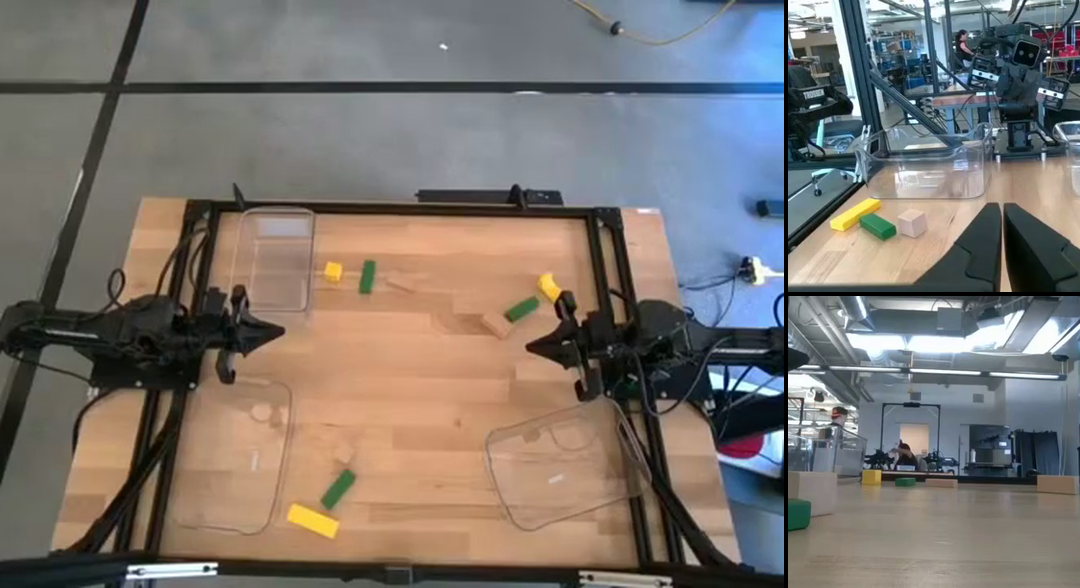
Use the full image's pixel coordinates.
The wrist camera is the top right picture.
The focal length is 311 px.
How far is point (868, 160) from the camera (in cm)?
56.7
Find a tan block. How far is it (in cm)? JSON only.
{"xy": [911, 221], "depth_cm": 44.6}
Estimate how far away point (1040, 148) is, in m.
0.735
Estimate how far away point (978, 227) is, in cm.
8.3
